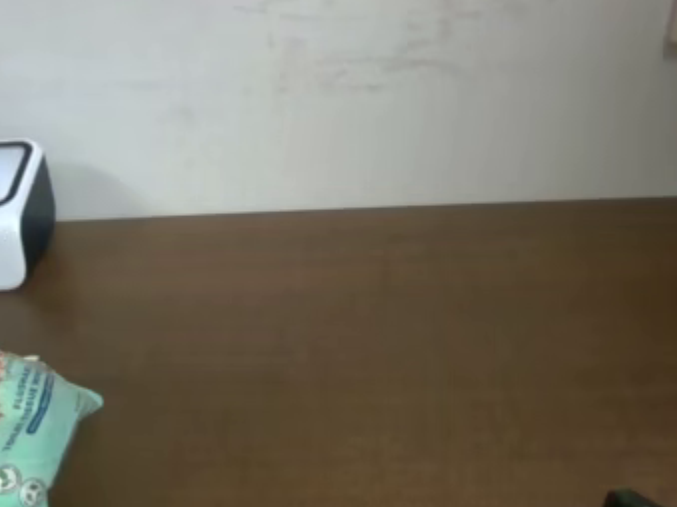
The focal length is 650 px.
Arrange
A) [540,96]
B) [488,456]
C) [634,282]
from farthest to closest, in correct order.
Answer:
[540,96]
[634,282]
[488,456]

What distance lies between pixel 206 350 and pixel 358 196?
259 mm

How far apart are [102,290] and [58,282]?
4.5cm

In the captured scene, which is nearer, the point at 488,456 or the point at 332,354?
the point at 488,456

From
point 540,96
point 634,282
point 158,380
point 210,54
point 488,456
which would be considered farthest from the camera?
point 540,96

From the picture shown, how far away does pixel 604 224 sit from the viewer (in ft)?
1.976

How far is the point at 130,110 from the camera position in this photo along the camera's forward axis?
1.889 feet

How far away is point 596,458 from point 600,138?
362mm

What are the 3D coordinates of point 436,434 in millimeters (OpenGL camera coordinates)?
(53, -99, -356)

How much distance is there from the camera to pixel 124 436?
35.0 cm

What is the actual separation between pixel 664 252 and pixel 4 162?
54.9cm

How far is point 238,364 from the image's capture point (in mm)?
411

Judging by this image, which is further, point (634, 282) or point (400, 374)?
point (634, 282)

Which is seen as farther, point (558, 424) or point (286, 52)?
point (286, 52)

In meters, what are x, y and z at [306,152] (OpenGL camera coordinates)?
(-0.031, 0.093, -0.605)

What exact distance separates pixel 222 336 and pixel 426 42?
30.8cm

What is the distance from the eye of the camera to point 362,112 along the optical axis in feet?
1.940

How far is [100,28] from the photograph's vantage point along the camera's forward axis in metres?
0.542

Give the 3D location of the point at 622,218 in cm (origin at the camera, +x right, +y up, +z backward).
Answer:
(25.3, 3.1, -61.1)

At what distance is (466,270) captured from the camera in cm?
52.5

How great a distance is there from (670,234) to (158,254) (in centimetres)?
44.1

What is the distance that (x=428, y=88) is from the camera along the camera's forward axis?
586 mm

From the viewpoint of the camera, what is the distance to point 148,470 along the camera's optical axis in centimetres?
32.8
